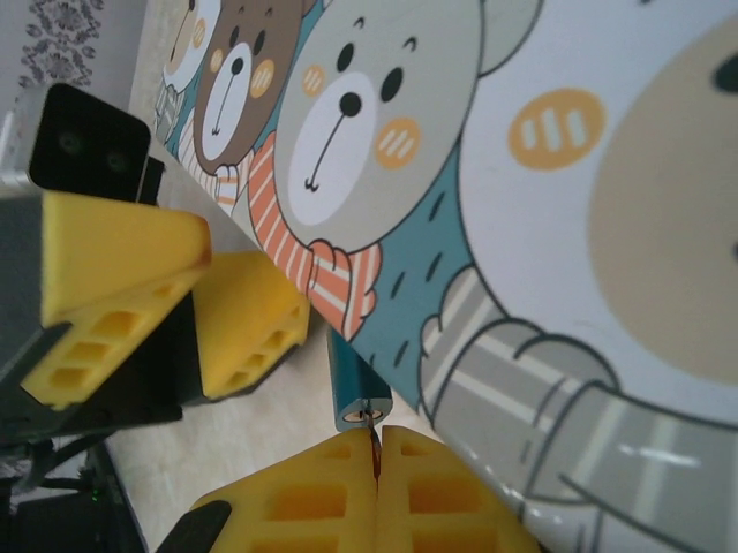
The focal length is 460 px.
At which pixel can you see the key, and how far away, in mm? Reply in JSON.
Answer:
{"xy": [374, 440], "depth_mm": 83}

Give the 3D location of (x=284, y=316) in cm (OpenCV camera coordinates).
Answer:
(-2.8, 1.2, 15.2)

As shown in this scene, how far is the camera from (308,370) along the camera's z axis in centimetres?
19.3

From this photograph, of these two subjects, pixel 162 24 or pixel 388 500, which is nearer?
pixel 388 500

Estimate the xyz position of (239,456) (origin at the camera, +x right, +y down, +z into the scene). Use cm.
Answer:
(-6.7, 9.0, 23.1)

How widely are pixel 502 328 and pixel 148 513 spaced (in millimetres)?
364

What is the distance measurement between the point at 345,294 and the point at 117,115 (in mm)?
169

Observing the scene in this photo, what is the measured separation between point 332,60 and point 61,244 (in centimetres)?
7.6

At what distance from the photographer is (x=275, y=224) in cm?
8.2

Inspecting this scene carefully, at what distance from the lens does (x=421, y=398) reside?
5.3 cm

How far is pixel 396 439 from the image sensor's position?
83 millimetres

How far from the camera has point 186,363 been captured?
0.173 meters

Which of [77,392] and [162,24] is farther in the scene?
[162,24]

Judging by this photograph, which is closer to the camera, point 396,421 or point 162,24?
point 396,421

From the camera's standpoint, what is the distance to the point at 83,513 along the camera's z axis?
361 mm

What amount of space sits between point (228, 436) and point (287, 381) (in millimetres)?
66

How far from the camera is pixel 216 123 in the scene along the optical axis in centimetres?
10.6

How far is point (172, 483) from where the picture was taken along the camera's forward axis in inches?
11.68
